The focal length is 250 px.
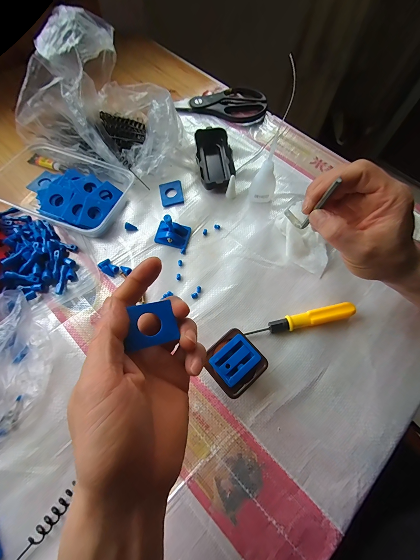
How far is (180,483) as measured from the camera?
9.29 inches

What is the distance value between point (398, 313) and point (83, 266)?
403 millimetres

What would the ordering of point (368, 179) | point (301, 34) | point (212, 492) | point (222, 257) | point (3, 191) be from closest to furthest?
point (368, 179) → point (212, 492) → point (222, 257) → point (3, 191) → point (301, 34)

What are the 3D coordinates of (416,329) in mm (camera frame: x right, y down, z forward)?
(248, 60, 302)

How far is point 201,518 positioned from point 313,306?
0.24 meters

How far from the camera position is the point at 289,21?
110.3cm

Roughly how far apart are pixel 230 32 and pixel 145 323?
5.457ft

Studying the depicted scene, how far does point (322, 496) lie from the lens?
0.23 metres

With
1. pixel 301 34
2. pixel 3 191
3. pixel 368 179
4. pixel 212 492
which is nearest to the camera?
pixel 368 179

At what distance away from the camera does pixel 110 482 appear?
12.5cm

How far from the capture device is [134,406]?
5.41 inches

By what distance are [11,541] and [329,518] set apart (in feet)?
0.93

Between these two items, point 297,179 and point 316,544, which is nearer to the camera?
point 316,544

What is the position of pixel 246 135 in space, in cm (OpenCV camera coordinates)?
(6.2, -24.7, 43.1)

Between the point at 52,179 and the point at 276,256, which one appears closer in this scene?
the point at 276,256

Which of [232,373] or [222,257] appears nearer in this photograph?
[232,373]

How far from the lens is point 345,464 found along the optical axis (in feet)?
0.80

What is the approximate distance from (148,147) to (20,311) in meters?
0.27

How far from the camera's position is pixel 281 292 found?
1.043ft

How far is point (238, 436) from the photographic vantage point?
9.88 inches

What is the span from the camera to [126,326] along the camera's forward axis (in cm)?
16.5

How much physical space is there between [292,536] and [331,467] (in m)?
0.07

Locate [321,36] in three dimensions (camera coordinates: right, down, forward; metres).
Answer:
(0.496, -1.087, 1.131)
